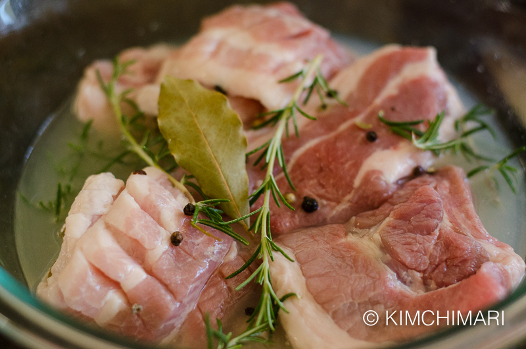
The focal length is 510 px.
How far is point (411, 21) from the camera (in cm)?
28.3
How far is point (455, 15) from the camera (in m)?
0.267
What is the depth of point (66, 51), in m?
0.258
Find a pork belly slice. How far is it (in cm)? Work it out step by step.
Position in the image: (346, 144)
Edge pixels: (275, 231), (435, 53)
Apparent span = sqrt((435 - 275)^2 + (231 - 53)^2) = 239 px
Real span ≈ 9.7 cm
Distance = focal length * real span / apparent span = 510 * 9.7 / 239 = 20.7 cm
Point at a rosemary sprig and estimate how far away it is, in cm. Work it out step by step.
Position in the image: (273, 191)
Edge pixels: (248, 333), (317, 56)
Apparent span = sqrt((317 - 248)^2 + (333 - 56)^2) = 285 px
Real span ≈ 10.2 cm
Distance = focal length * real span / apparent span = 510 * 10.2 / 285 = 18.3 cm
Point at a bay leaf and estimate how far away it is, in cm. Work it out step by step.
Position in the image: (206, 141)
Edge pixels: (169, 76), (248, 222)
Apparent span = sqrt((248 - 169)^2 + (222 - 76)^2) = 166 px
Real span ≈ 6.0 cm
Distance = focal length * real span / apparent span = 510 * 6.0 / 166 = 18.4 cm
